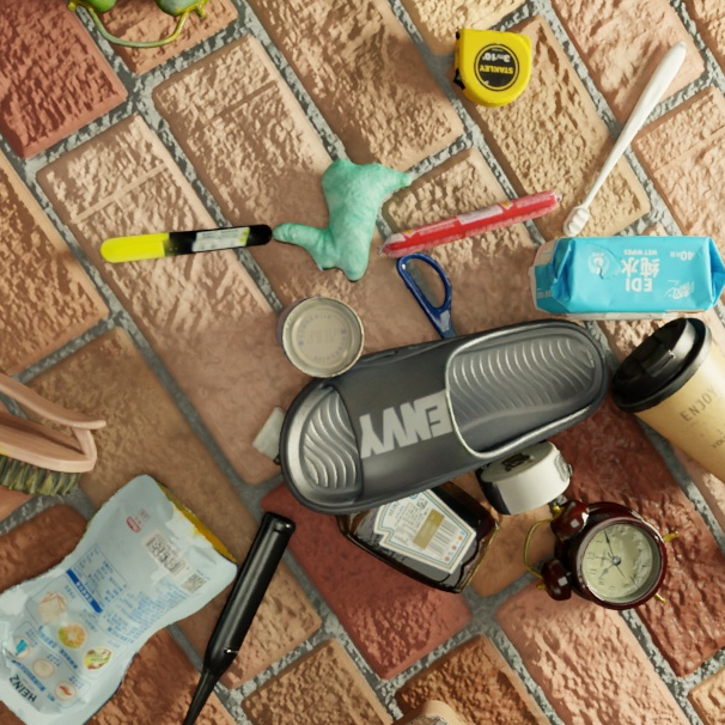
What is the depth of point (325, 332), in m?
0.744
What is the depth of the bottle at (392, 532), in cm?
83.3
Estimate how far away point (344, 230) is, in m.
0.805
